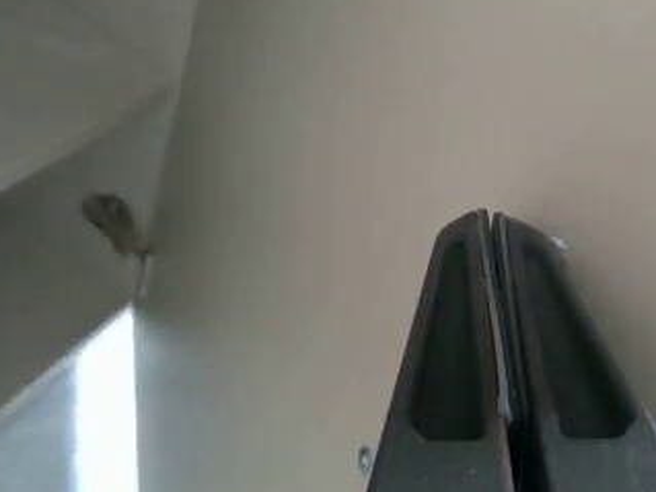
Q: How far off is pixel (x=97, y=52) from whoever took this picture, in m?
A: about 0.456m
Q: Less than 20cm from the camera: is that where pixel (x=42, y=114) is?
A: no
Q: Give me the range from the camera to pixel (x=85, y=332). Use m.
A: about 0.598m
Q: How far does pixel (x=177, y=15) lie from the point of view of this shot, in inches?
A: about 17.4in
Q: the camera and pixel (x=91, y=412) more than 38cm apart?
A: yes
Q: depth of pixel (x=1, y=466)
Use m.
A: about 0.634m
